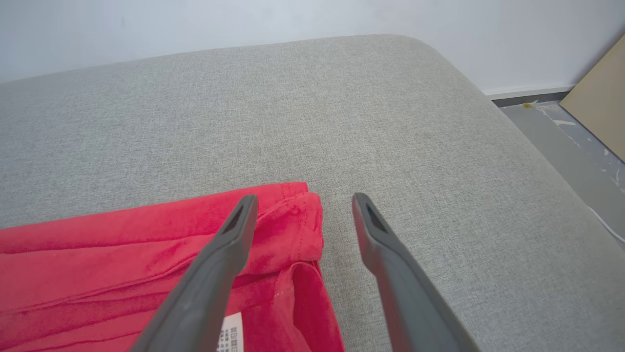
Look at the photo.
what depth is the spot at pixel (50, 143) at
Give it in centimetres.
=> 20.5 centimetres
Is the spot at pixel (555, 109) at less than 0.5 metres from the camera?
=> No
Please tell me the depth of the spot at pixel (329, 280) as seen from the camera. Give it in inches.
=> 6.1 inches
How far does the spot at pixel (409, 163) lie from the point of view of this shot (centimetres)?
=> 20.9 centimetres
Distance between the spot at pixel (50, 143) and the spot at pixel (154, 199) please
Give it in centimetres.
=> 13.2 centimetres
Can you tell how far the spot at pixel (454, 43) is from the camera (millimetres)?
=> 547 millimetres
